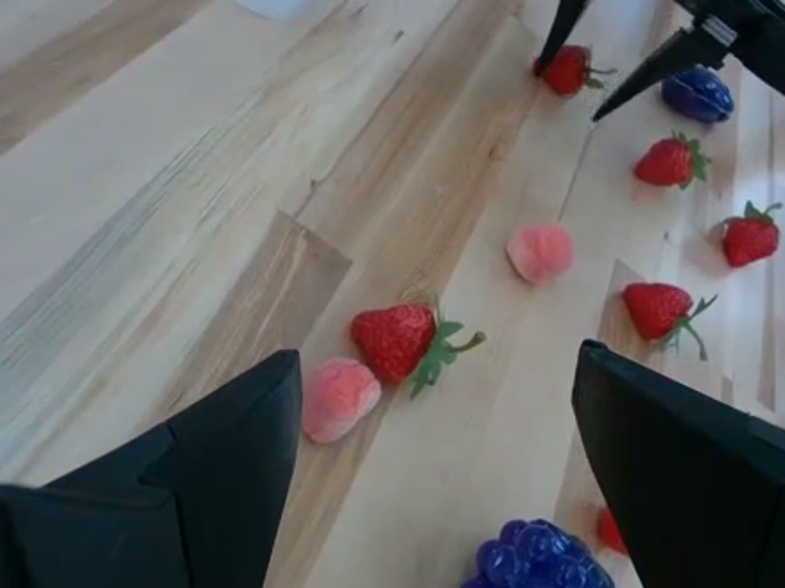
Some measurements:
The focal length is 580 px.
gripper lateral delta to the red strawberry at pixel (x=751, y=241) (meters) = 0.24 to the right
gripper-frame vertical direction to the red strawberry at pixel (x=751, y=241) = down
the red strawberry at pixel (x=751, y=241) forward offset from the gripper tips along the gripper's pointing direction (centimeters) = 27
